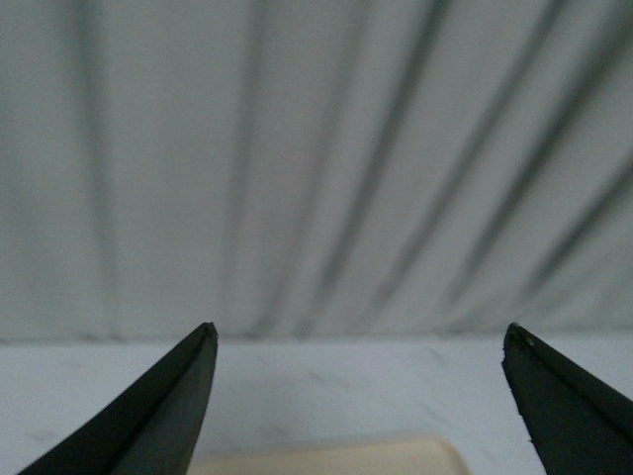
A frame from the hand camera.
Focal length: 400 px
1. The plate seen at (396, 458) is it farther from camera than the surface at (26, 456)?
yes
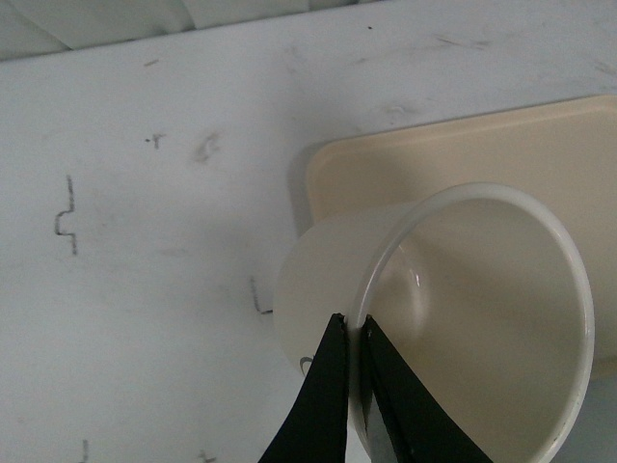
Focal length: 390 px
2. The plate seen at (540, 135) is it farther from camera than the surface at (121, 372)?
yes
